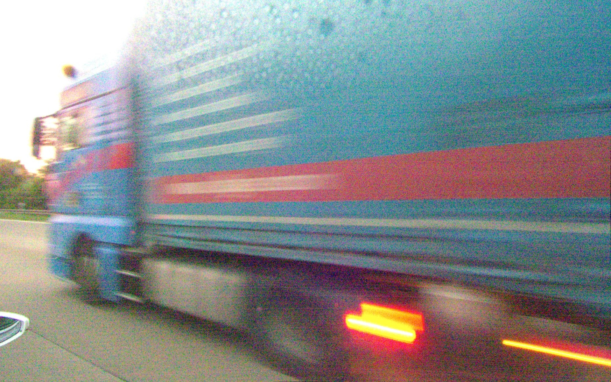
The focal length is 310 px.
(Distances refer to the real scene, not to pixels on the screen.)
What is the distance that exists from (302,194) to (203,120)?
53.6 inches

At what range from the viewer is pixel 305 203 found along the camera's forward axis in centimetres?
247

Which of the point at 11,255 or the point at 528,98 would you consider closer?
the point at 528,98

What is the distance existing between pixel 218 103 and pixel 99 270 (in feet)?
9.75

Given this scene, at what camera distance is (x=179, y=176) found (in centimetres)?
336

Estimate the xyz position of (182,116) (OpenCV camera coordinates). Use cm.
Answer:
(-140, -88, 355)

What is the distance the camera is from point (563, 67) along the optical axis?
63.9 inches

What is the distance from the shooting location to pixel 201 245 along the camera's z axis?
3.05 m

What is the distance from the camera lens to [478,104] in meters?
1.83

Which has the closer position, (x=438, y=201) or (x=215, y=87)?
(x=438, y=201)

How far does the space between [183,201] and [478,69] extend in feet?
9.74

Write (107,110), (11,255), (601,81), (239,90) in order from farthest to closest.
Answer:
(11,255), (107,110), (239,90), (601,81)

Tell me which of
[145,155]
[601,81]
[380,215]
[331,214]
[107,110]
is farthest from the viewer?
[107,110]

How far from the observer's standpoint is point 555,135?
1647 mm

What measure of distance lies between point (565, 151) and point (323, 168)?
56.8 inches

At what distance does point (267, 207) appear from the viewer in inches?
105

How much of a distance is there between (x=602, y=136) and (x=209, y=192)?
286 centimetres

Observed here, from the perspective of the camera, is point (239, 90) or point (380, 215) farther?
point (239, 90)

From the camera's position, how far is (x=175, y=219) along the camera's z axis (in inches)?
136

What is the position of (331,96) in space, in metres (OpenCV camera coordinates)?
(0.19, -0.73, 2.37)

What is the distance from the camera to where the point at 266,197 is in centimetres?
267

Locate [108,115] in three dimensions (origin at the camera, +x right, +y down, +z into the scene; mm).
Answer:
(-2834, -1126, 4477)

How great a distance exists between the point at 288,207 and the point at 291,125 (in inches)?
25.1
